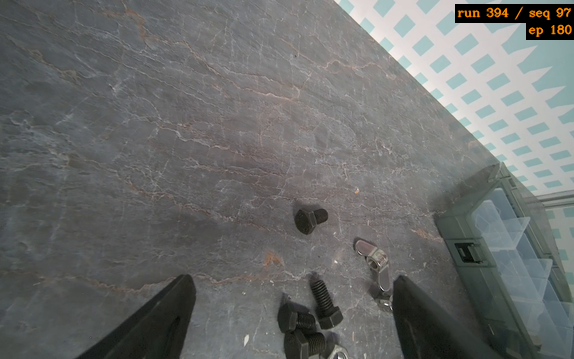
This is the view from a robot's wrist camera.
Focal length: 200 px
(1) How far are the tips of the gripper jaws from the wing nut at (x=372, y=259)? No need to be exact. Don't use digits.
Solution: seven inches
